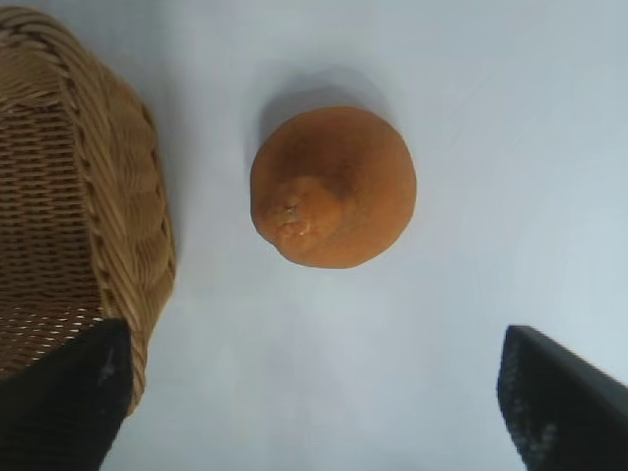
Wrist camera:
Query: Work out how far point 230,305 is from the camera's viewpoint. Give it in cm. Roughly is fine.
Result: 32 centimeters
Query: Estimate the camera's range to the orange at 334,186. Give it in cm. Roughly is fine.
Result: 22 centimeters
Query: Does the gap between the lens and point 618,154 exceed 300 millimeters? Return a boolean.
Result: false
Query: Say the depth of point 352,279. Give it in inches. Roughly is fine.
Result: 12 inches
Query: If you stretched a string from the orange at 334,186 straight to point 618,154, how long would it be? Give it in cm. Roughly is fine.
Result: 15 centimeters
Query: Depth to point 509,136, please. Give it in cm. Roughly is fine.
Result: 26 centimeters
